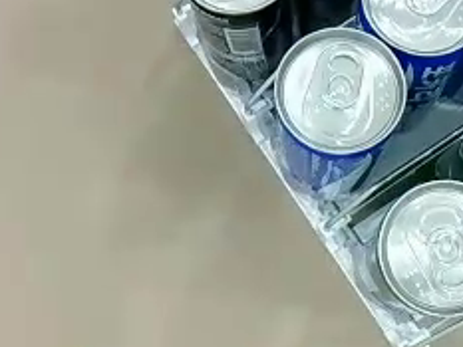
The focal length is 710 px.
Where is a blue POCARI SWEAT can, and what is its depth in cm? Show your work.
Position in the image: (340, 80)
Edge pixels: (278, 115), (403, 105)
Size in the image = √((403 - 278)² + (115 - 105)²) = 125 px
Actual size ≈ 4.9 cm
Depth = focal length · actual size / size in the image = 710 · 4.9 / 125 = 27.8 cm
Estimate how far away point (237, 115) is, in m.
0.420
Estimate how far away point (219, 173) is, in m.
0.416
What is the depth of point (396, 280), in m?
0.262
